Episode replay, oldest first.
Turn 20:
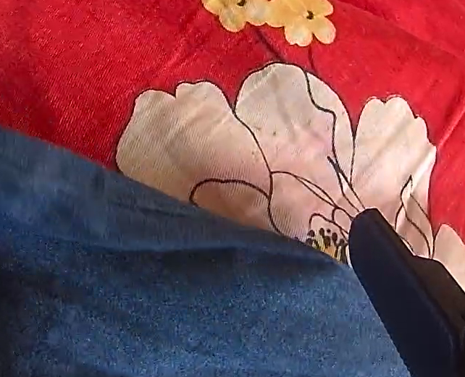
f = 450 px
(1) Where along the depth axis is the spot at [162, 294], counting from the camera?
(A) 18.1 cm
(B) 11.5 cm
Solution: B
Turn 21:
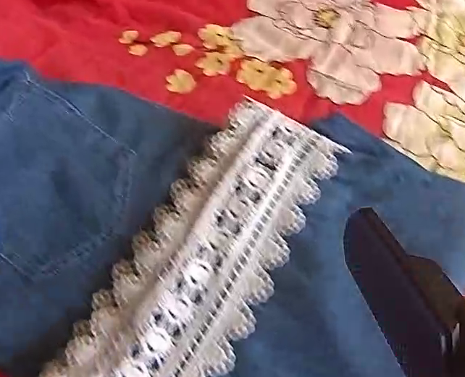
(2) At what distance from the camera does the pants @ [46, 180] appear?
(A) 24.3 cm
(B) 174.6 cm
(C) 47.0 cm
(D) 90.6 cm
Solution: A
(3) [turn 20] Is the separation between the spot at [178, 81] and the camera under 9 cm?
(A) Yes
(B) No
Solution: B
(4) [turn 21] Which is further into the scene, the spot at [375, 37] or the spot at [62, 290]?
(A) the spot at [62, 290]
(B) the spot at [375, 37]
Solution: B
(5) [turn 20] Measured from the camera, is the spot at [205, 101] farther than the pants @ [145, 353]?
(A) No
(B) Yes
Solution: B
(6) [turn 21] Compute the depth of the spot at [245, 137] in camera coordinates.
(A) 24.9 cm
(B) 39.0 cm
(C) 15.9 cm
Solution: A
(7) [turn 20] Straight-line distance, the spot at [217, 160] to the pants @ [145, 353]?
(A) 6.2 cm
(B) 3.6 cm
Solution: A
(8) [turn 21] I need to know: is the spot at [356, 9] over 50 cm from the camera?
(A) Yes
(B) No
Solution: B
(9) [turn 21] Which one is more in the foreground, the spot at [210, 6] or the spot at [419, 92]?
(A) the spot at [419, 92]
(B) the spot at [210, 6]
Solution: A
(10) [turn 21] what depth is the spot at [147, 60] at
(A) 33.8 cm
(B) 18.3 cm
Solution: A
